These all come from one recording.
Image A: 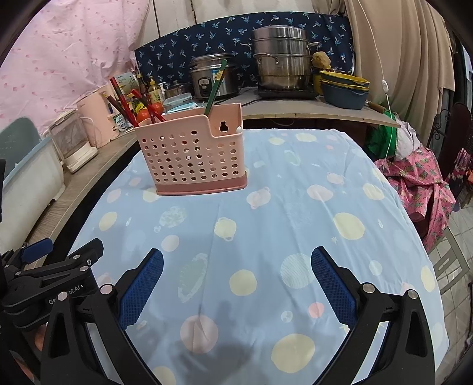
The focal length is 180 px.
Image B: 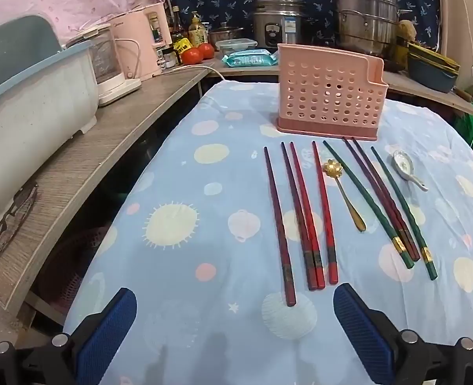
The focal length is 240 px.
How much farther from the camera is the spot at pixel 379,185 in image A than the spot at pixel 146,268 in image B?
0.075 meters

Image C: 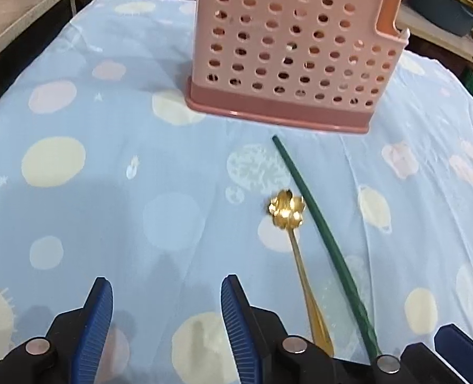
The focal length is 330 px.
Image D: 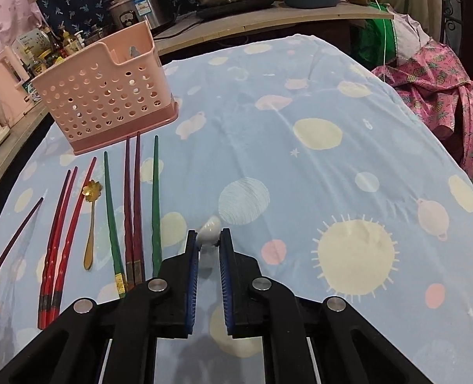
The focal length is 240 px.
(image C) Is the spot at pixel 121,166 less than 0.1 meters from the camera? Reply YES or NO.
NO

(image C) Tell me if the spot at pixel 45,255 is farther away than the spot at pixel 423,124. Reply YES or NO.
NO

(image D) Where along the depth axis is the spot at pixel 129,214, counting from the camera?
approximately 0.227 meters

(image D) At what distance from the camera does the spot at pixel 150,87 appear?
approximately 0.288 meters

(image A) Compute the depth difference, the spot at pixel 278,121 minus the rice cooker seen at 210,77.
approximately -0.133 meters

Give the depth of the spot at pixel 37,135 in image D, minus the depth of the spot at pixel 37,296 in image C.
0.296 meters

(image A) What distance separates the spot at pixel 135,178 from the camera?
approximately 0.410 meters

